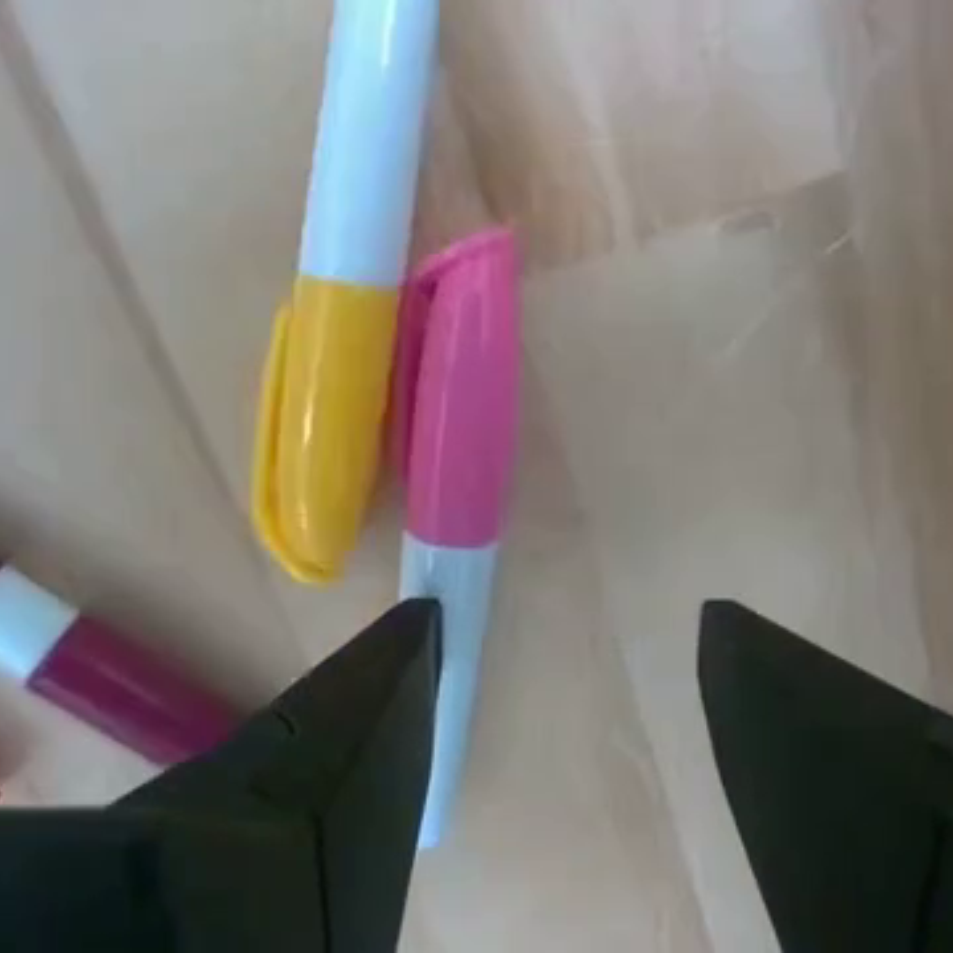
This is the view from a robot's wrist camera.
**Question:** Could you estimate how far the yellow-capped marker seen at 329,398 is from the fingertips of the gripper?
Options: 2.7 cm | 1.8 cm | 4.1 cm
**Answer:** 4.1 cm

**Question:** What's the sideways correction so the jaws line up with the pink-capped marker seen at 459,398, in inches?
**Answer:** Left: 0.5 in

